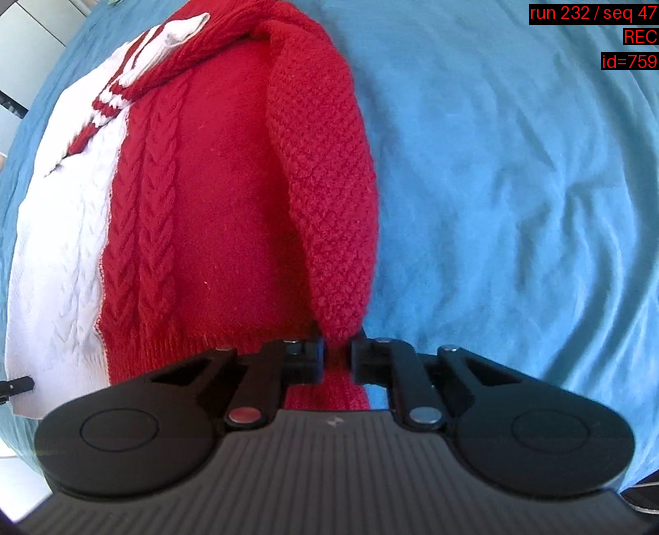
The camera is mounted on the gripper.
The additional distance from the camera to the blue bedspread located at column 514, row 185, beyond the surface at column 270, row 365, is 65 millimetres.
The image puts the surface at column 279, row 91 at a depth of 142 millimetres.
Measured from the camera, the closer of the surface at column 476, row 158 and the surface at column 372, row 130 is the surface at column 476, row 158.
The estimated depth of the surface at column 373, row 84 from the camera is 183 millimetres.
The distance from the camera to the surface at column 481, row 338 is 134 millimetres.
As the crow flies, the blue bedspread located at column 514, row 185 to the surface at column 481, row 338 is 86 millimetres.
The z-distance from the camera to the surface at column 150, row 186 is 202 millimetres.
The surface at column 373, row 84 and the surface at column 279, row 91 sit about 76 millimetres from each other.
